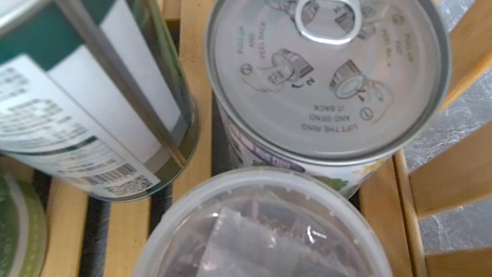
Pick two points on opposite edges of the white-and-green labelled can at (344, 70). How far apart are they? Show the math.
Real size ≈ 7.7 cm
Opposite edges: (207, 31), (443, 98)
Size in the image = √((443 - 207)² + (98 - 31)²) = 245 px
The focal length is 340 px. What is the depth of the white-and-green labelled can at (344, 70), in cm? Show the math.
Distance = focal length · real size / size in the image = 340 · 7.7 / 245 = 10.7 cm
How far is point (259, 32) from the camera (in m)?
0.12
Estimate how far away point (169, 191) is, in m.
0.19
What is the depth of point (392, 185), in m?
0.17
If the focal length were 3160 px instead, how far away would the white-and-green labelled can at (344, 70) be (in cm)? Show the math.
Distance = focal length · real size / size in the image = 3160 · 7.7 / 245 = 99.3 cm
